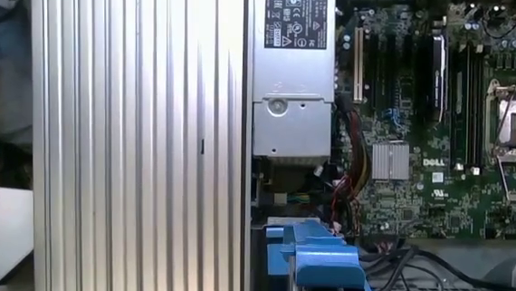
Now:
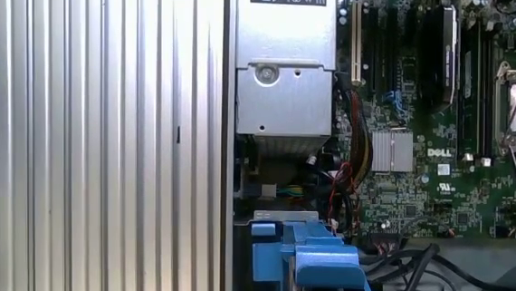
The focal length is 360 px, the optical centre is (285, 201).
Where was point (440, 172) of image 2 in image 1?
[434, 180]
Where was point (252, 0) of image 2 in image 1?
[265, 46]
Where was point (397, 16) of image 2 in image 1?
[396, 40]
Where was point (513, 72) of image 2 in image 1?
[502, 89]
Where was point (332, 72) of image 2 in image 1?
[331, 103]
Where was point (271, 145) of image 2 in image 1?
[282, 161]
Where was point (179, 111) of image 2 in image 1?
[203, 125]
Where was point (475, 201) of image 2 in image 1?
[467, 206]
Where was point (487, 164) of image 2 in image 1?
[476, 173]
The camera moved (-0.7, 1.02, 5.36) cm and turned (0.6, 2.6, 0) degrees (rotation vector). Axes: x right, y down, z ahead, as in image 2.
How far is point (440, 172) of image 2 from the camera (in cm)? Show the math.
Same point in image 1: (434, 180)
Lens distortion: small
With the camera's turn undone = (434, 180) rotated by (-0.6, -2.6, 0) degrees = (415, 184)
Disparity in x = 415 - 440 = -25 px
Pixels from centre = 415 - 285 = 130 px
Depth = (focal length * move right - pixels from centre * move ahead) / disparity = (360 * (-0.7) - 130 * 5.36) / (-25) = (-252 - 696.8) / (-25) = -948.8 / (-25) = 38.0 cm
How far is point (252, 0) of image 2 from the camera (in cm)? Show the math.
Same point in image 1: (265, 46)
Lens distortion: small
With the camera's turn undone = (265, 46) rotated by (-0.6, -2.6, 0) degrees = (249, 50)
Disparity in y = 50 - 0 = 50 px
Pixels from centre = 50 - 201 = -151 px
Depth = (focal length * move down - pixels from centre * move ahead) / disparity = (360 * 1.02 - (-151) * 5.36) / 50 = (367.2 - (-809.36)) / 50 = 1176.56 / 50 = 23.5 cm
